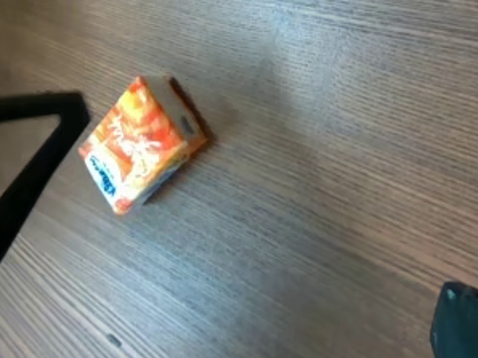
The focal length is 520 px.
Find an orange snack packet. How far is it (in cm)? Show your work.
Pixel: (146, 138)
Edge pixels: (97, 180), (181, 100)
Apparent span = √((181 - 97)² + (180 - 100)²) = 116 px
Actual span ≈ 7.2 cm
Distance from the camera = focal length · actual span / apparent span = 520 · 7.2 / 116 = 32.3 cm
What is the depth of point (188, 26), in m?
0.312
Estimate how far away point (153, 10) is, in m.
0.329
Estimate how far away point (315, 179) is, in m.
0.264
